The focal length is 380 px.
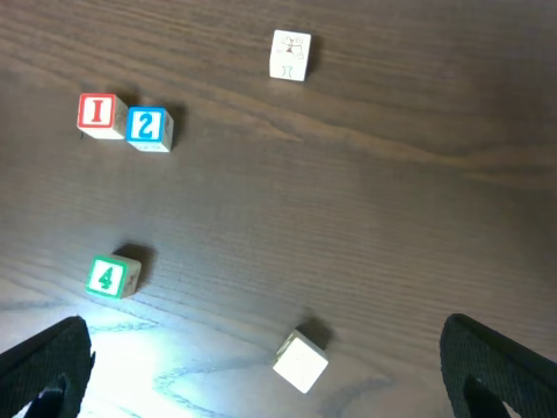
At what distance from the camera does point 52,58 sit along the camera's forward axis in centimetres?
33.5

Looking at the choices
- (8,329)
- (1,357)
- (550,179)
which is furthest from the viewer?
(550,179)

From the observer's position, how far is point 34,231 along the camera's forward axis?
318 mm

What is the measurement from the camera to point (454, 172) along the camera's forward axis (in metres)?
0.329

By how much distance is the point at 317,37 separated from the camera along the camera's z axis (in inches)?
13.40

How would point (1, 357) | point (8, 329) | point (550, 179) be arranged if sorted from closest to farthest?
point (1, 357)
point (8, 329)
point (550, 179)

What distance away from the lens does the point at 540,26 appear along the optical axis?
34.4 centimetres

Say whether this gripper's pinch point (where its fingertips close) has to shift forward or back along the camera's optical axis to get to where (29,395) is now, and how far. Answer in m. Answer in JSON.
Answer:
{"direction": "back", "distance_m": 0.024}

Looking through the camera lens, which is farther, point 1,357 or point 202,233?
point 202,233

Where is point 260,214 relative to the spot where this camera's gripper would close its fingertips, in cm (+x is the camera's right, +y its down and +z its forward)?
(-1.1, -3.0, 22.8)

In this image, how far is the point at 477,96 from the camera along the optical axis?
13.24 inches

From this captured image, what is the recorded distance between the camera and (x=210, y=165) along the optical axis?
32.6 cm

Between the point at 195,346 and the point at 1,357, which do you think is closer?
the point at 1,357

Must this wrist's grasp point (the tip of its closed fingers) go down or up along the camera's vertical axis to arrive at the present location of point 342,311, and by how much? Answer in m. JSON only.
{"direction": "down", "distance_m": 0.050}

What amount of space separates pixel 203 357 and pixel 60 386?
0.242 m

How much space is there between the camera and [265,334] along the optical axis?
312 millimetres

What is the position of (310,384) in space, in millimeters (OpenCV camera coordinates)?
(23, 130, 280)

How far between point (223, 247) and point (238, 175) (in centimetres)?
6.3

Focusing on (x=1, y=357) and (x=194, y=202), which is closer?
(x=1, y=357)

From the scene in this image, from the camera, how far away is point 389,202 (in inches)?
12.80

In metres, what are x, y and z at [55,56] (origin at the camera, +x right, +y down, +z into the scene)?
(-0.207, -0.141, 0.335)

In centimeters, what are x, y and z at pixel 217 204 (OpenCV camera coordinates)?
(-5.3, -0.4, 32.3)

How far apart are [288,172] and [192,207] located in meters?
0.088

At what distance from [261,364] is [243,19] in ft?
0.995

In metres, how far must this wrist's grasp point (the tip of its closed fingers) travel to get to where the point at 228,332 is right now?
0.230

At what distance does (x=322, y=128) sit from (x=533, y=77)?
19.2 cm
